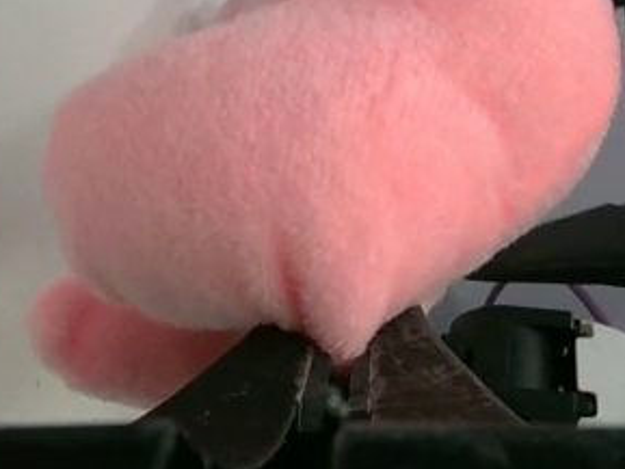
1. How far does the spot at column 217, row 284 sit from the spot at column 318, row 385? Measure in inches.
0.9 inches.
2. How far does the spot at column 143, row 223 sit from the spot at column 427, row 98? Measure in inches.
1.6 inches.
3. How far does the spot at column 355, row 379 sit from the spot at column 221, row 85? Measure in inches.
1.6 inches.
4. What is the distance between the camera and the spot at column 221, row 85? Measure in inches.
4.2 inches.
5. What's the depth to the spot at column 364, row 236? Measure in inches.
4.1 inches.
6. Need depth of the spot at column 355, row 379 from the camera. Measure in inches.
3.6 inches.
7. The spot at column 217, row 284 — depth? Measure in inches.
4.2 inches.
